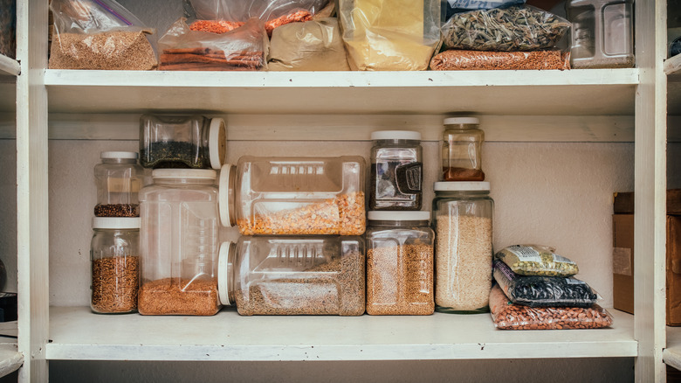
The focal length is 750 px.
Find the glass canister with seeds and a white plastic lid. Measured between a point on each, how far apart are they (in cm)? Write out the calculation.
Glass canister with seeds: at (462, 245), depth: about 134.8 cm
White plastic lid: at (398, 215), depth: about 131.6 cm
Difference in the image plane: about 12.9 cm
Depth difference = 134.8 - 131.6 = 3.2 cm
Distance = sqrt(difference in the image plane^2 + depth difference^2) = sqrt(12.9^2 + 3.2^2) = 13.3 cm
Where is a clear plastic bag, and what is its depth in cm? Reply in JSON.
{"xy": [505, 30], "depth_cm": 122.0}
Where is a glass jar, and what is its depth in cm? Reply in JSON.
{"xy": [179, 244], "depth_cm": 137.6}
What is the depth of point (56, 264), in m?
1.482
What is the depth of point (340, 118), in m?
1.471
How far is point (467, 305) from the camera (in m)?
1.346
